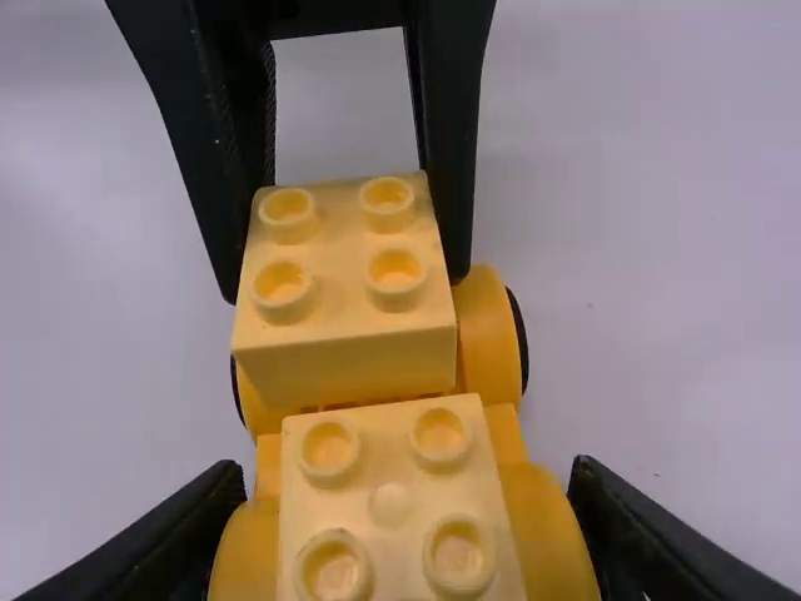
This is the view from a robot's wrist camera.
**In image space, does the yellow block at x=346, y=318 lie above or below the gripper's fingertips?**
Above.

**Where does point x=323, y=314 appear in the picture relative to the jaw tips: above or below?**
Above.

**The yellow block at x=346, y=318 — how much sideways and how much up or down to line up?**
Left by 0.9 cm, up by 4.0 cm.

